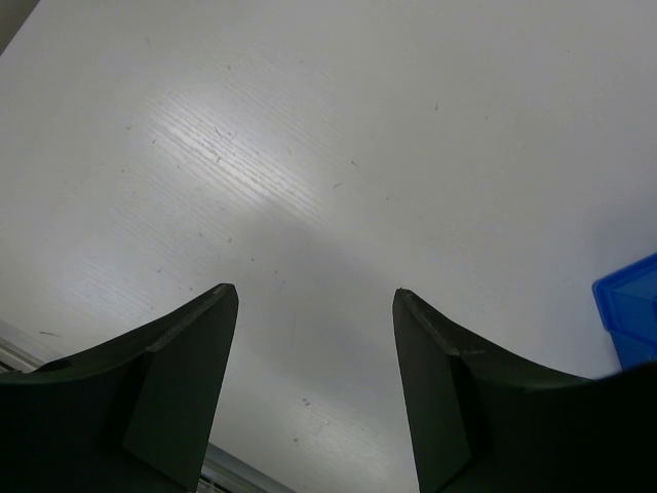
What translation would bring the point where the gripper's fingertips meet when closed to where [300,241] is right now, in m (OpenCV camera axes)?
(-0.020, -0.024, 0.227)

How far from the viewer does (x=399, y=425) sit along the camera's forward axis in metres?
0.408

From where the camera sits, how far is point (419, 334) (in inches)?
4.08

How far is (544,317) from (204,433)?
40.0cm

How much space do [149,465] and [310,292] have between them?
301 mm

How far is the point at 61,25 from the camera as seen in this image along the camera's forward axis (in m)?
0.332

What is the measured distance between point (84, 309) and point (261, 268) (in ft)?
0.527

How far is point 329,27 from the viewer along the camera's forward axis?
0.361 meters

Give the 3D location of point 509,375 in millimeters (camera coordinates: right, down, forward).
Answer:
(31, 21, 69)

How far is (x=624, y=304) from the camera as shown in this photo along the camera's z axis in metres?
0.387

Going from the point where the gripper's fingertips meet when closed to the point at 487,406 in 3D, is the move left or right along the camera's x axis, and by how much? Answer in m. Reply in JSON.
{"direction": "right", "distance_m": 0.030}

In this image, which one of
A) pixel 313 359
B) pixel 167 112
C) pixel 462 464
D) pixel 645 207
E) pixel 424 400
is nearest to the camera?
pixel 462 464

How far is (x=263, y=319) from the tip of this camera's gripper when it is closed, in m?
0.241

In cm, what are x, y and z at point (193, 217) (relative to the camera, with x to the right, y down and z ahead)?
(-12.1, -3.0, 36.2)

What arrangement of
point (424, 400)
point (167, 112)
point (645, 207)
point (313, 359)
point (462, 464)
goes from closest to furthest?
1. point (462, 464)
2. point (424, 400)
3. point (167, 112)
4. point (313, 359)
5. point (645, 207)

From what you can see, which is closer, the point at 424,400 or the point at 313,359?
the point at 424,400

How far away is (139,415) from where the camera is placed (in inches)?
3.03

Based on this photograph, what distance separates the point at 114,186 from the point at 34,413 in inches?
13.50

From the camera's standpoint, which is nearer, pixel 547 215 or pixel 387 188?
pixel 387 188

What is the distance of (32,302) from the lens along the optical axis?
35.0 centimetres

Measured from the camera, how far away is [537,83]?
1.285 ft

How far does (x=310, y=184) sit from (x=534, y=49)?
25.5 centimetres

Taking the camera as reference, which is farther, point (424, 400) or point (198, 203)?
point (198, 203)

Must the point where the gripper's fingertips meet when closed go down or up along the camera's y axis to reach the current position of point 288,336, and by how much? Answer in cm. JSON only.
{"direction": "down", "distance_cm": 6.5}

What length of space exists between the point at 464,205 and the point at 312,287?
16.8 centimetres

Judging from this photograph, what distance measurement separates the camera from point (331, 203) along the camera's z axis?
1.237 feet

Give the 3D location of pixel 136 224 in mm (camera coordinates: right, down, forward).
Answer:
(-171, -23, 356)
